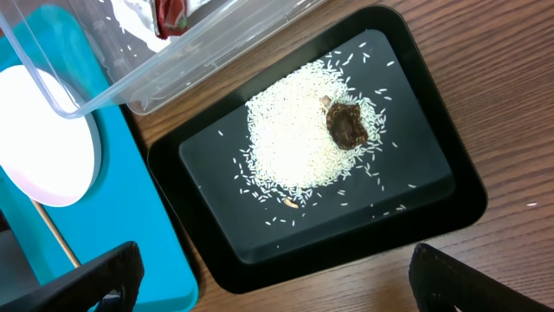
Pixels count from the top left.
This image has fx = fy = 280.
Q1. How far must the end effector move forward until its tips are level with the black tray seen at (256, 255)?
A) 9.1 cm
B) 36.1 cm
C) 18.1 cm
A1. C

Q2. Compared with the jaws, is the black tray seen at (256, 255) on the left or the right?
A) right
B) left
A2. B

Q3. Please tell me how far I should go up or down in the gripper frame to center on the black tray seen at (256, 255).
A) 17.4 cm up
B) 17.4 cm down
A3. B

